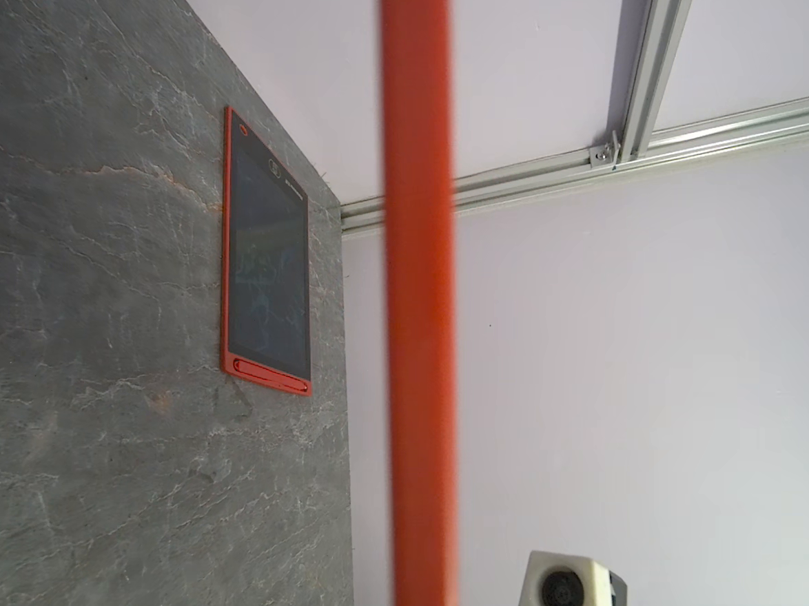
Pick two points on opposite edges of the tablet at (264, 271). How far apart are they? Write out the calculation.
Actual size ≈ 22.3 cm
Edges: (262, 143), (266, 386)
Apparent size = √((266 − 262)² + (386 − 143)²) = 243 px
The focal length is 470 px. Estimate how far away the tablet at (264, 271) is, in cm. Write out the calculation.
Depth = focal length × actual size ÷ apparent size = 470 × 22.3 ÷ 243 = 43.1 cm
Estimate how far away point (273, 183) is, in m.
0.463
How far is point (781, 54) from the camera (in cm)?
48.9
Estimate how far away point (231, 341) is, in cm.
37.3
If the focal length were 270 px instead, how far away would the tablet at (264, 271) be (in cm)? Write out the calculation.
Depth = focal length × actual size ÷ apparent size = 270 × 22.3 ÷ 243 = 24.8 cm
